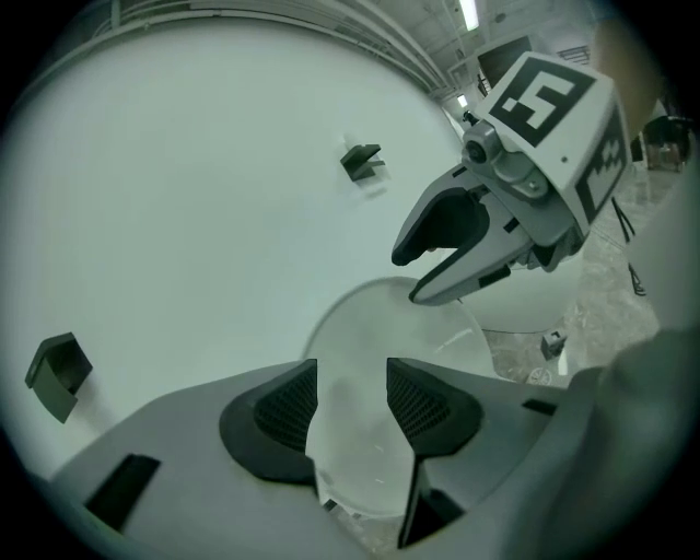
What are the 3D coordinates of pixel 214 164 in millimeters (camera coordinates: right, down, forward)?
(-350, -299, 304)

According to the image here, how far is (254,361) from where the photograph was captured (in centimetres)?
34.7

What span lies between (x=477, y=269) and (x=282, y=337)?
0.429 meters

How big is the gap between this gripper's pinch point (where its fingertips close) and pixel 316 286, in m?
0.375

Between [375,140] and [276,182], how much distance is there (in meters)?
0.635

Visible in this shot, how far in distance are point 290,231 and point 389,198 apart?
1.679 feet

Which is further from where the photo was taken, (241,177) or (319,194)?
(319,194)

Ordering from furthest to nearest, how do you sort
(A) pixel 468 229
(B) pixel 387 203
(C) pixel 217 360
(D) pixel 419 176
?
(D) pixel 419 176 > (B) pixel 387 203 > (C) pixel 217 360 > (A) pixel 468 229

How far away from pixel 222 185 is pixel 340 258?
0.394 m

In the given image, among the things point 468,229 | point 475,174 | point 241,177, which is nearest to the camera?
point 475,174

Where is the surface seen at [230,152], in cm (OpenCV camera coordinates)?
(-32.8, -34.9, 32.5)

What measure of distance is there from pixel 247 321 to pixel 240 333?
34 mm

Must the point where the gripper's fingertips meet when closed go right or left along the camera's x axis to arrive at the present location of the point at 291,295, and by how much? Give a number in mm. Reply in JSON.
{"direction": "left", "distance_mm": 164}

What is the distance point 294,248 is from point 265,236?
8.4cm

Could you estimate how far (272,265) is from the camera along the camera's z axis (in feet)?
1.306

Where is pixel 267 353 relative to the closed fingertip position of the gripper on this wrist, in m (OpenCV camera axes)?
(-0.215, 0.132, 0.259)

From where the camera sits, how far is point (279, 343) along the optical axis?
15.37 inches

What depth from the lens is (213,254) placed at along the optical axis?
31.3 cm

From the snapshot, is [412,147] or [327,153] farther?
[412,147]

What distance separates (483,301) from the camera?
693 millimetres

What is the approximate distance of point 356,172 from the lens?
554 mm

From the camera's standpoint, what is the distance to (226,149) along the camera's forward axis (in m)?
0.318

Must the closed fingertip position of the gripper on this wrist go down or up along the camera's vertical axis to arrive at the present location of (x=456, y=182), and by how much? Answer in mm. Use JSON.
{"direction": "up", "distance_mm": 138}

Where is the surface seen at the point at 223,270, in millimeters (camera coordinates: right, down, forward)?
(-291, -21, 326)

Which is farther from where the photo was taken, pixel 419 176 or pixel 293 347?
pixel 419 176

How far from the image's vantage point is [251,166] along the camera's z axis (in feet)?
1.191

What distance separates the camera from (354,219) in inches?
22.56
